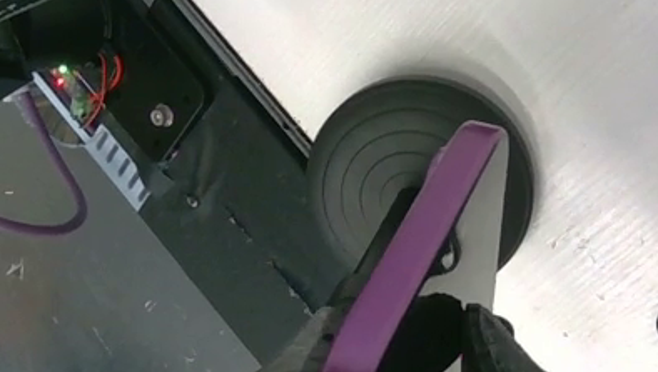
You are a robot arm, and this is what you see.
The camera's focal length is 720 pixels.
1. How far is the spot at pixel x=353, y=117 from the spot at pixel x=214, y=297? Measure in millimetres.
186 mm
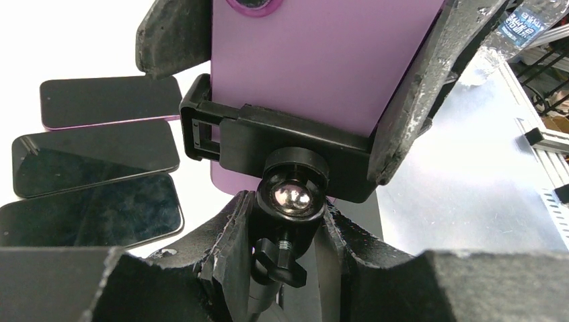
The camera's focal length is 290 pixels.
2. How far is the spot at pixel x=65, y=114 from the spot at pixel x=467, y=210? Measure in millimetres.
527 mm
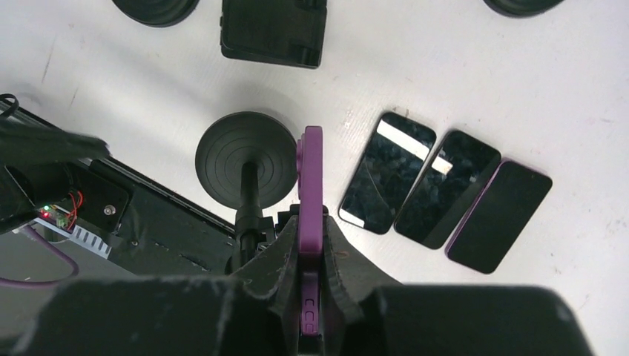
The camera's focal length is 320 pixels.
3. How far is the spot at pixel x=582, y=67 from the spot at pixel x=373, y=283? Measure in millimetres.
429 mm
